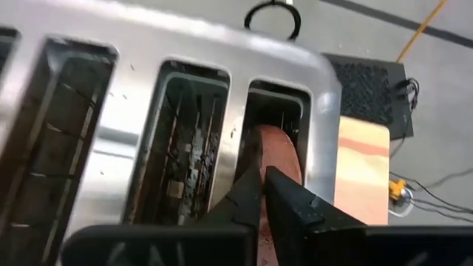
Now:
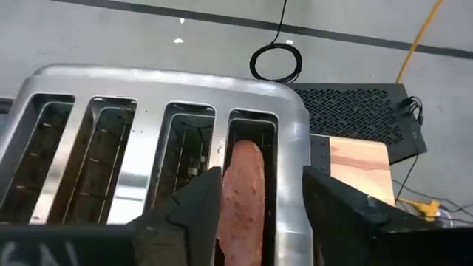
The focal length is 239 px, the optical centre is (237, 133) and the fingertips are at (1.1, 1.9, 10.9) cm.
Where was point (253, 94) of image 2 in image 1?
[282, 60]
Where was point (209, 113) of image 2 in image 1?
[219, 80]
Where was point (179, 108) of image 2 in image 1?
[179, 69]
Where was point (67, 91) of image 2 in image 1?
[8, 21]
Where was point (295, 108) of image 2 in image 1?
[331, 85]
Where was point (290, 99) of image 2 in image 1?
[326, 73]
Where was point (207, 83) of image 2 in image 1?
[219, 36]
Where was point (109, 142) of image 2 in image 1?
[77, 104]
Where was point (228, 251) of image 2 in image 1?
out of view
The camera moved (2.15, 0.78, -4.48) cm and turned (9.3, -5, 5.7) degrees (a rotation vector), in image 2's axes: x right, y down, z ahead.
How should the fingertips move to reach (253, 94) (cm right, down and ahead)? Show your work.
Same point in image 1: (282, 60)
Lens distortion: small
Without the rotation = (282, 60) rotated by (-9.3, 5, -5.7) degrees = (296, 95)
Parallax in x = 296 - 253 = 43 px
Pixels from centre = 296 - 237 = 59 px
Depth = (focal length × move right - pixels from centre × move ahead) / parallax = (239 × 2.15 - 59 × (-4.48)) / 43 = (513.85 - (-264.32)) / 43 = 778.17 / 43 = 18.1 cm
Right of the camera = (x - centre x) × depth / focal length = (253 - 237) × 18.1 / 239 = 1.2 cm
Down from the camera = (y - centre y) × depth / focal length = (94 - 133) × 18.1 / 239 = -3.0 cm
From the fingertips = (right, down, depth) - fingertips = (1.2, -3.0, 18.1) - (1.1, 1.9, 10.9) = (0.1, -4.9, 7.2) cm
Would the fingertips close on that exact spot? no
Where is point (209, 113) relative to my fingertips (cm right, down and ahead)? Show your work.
Same point in image 1: (219, 80)
Lens distortion: small
Without the rotation = (219, 80) rotated by (-9.3, 5, -5.7) degrees = (237, 121)
Parallax in x = 237 - 209 = 28 px
Pixels from centre = 237 - 237 = 0 px
Depth = (focal length × move right - pixels from centre × move ahead) / parallax = (239 × 2.15 - 0 × (-4.48)) / 28 = (513.85 - 0) / 28 = 513.85 / 28 = 18.4 cm
Right of the camera = (x - centre x) × depth / focal length = (209 - 237) × 18.4 / 239 = -2.2 cm
Down from the camera = (y - centre y) × depth / focal length = (113 - 133) × 18.4 / 239 = -1.5 cm
From the fingertips = (right, down, depth) - fingertips = (-2.2, -1.5, 18.4) - (1.1, 1.9, 10.9) = (-3.3, -3.4, 7.5) cm
Would the fingertips close on that exact spot? no
